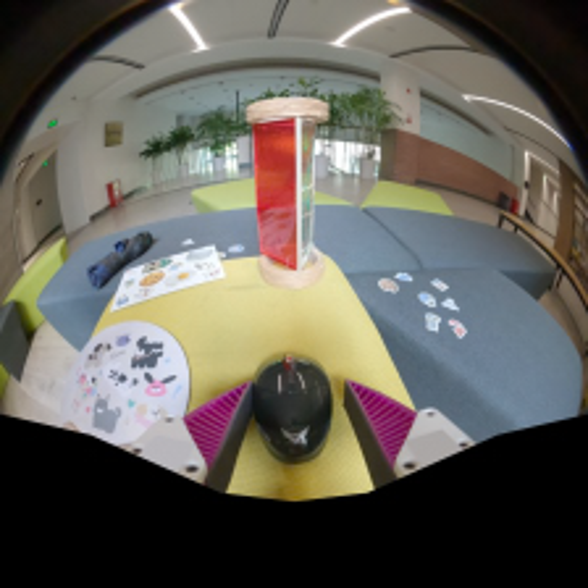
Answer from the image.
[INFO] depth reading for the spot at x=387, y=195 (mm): 1060
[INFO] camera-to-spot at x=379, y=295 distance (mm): 395
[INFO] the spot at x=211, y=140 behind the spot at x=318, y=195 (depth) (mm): 3569
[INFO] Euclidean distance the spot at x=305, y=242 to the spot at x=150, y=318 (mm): 245
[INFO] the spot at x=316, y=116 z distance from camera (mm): 202
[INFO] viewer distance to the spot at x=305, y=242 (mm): 313
